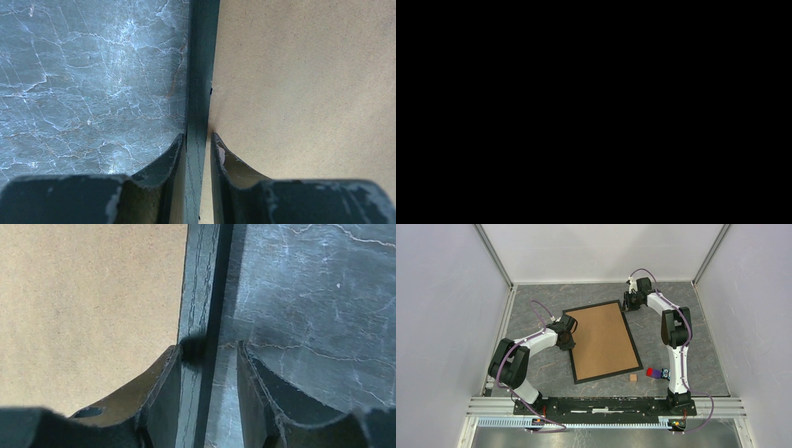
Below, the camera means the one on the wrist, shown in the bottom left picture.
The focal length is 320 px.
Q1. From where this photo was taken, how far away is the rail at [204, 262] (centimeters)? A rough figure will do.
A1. Approx. 14 centimeters.

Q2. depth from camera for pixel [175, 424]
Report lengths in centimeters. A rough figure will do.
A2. Approx. 12 centimeters.

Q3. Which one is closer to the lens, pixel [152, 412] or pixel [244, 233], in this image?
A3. Pixel [152, 412].

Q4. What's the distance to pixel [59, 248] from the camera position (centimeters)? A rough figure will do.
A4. Approx. 17 centimeters.

